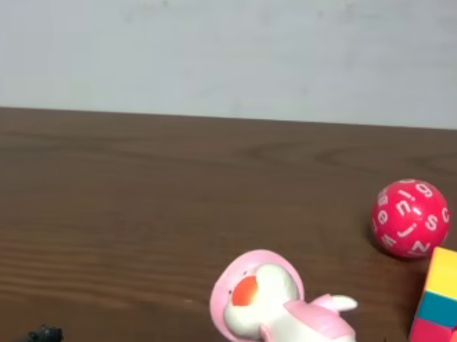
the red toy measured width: 5.9 cm
